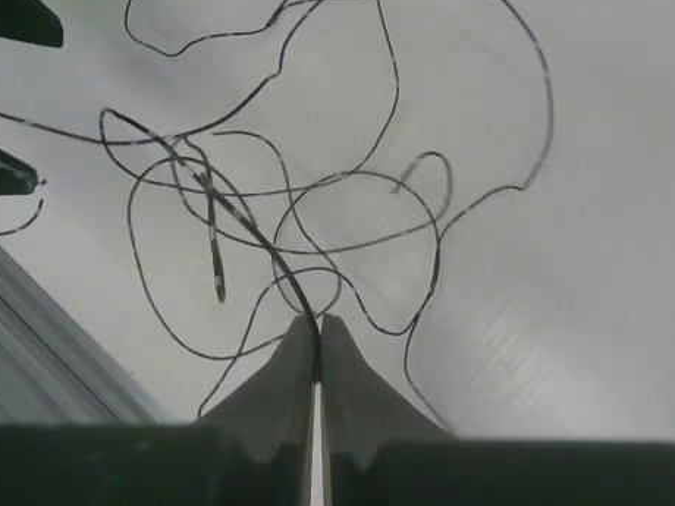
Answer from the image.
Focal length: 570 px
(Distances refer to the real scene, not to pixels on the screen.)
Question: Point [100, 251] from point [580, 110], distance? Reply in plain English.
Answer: It's about 31.6 cm.

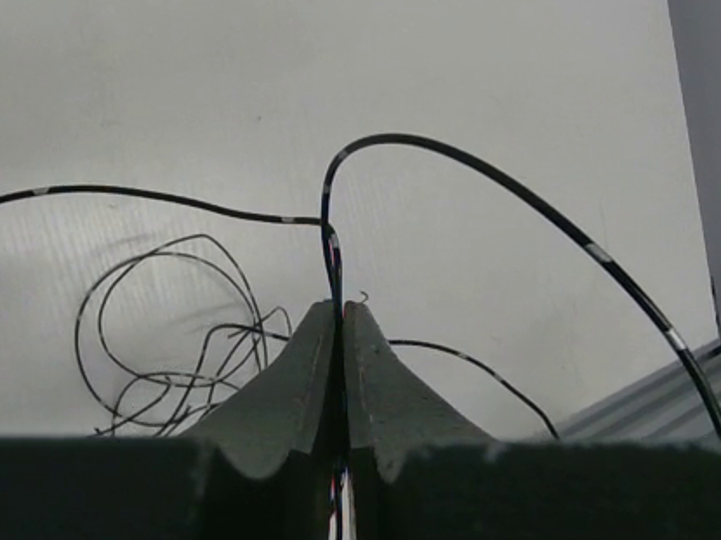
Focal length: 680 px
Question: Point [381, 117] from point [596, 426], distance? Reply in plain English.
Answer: It's about 31.1 cm.

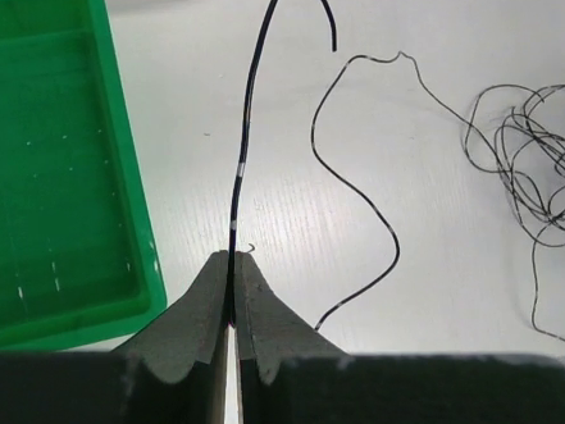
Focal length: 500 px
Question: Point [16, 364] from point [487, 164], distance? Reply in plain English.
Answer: It's about 49.7 cm.

